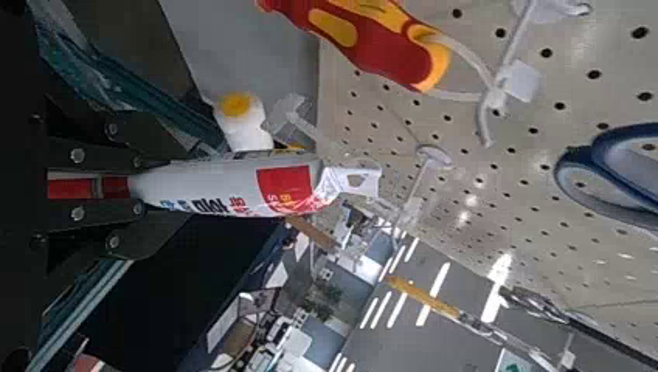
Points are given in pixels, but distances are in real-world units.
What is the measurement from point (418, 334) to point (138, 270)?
2.861 meters

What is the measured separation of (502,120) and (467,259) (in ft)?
0.970

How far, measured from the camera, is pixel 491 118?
0.258 meters

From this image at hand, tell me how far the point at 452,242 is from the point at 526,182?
19.3 cm

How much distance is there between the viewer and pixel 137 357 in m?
1.323

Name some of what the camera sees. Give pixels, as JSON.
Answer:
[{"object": "tube", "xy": [233, 186]}]

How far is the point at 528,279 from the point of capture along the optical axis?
1.446 feet

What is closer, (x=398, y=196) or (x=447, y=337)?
(x=398, y=196)

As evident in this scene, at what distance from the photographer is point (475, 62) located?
0.139m

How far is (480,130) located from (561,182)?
0.197 ft

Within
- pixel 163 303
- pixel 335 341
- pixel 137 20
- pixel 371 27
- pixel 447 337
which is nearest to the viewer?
pixel 371 27

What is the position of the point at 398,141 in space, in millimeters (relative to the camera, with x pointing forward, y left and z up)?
(346, -69, 50)

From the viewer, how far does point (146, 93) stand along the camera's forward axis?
0.820 feet

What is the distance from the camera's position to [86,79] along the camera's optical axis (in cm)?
26.1

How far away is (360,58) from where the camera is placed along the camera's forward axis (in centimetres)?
15.2

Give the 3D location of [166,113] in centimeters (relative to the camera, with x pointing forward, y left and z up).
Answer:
(24.0, 11.7, 5.5)

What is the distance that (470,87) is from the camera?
0.245 m
